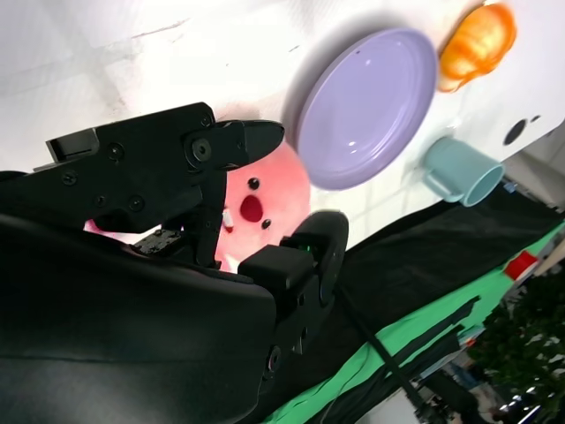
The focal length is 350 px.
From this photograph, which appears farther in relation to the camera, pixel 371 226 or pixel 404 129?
pixel 371 226

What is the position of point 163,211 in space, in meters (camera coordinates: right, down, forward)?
(-0.029, -0.001, 0.085)

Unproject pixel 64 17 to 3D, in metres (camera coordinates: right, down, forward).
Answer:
(-0.134, -0.121, 0.210)

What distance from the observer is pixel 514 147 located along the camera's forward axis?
729 millimetres

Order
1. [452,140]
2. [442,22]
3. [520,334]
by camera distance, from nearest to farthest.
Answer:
[442,22]
[452,140]
[520,334]

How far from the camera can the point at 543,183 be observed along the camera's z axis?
1605 millimetres

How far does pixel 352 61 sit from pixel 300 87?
60 millimetres

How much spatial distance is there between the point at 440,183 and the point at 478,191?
5.9 centimetres

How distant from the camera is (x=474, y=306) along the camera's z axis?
42.50 inches

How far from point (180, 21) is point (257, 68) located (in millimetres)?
76

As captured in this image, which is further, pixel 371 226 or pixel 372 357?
pixel 372 357

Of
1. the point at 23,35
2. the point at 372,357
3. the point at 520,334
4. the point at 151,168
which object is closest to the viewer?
the point at 151,168

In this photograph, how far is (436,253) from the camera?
2.960ft

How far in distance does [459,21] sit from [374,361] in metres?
0.741

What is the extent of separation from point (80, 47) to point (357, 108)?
0.275 metres

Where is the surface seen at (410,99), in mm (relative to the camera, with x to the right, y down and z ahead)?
(155, -142, 428)

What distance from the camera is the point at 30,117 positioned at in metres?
0.231

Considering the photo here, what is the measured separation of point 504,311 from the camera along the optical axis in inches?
133.70

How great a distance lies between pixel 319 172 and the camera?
42.5cm

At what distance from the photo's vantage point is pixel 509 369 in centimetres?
314.6

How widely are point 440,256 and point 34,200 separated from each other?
95.5cm

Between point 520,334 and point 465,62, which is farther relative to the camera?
point 520,334

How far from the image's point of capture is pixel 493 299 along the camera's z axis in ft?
3.848
